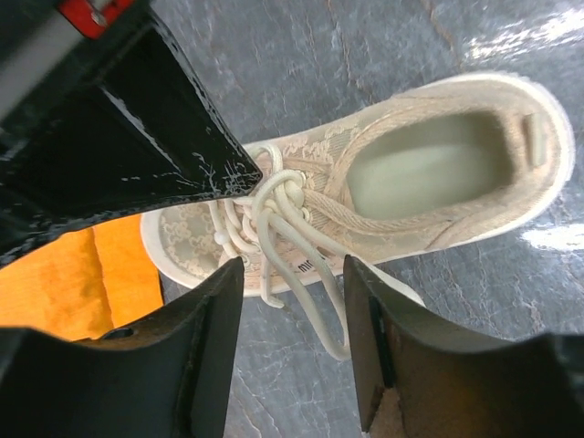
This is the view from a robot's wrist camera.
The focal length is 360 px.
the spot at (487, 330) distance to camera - 20.4cm
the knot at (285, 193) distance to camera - 15.2cm
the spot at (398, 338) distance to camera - 7.3cm
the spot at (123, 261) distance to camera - 30.2cm
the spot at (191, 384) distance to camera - 7.6cm
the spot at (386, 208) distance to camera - 16.4cm
